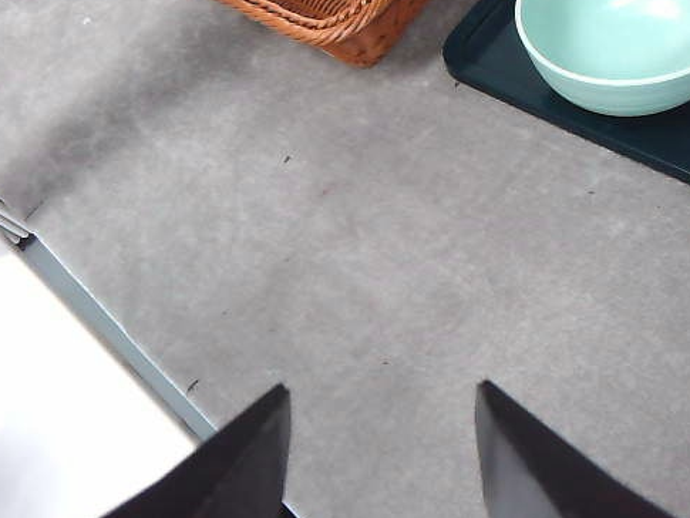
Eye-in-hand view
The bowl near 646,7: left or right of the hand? right
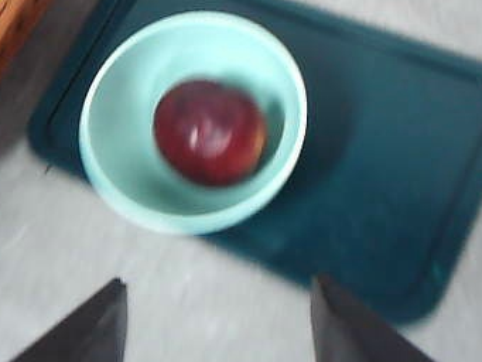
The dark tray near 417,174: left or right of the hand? right
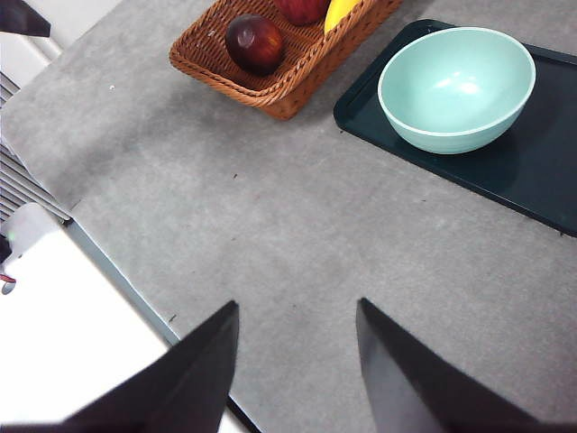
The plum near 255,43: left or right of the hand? left
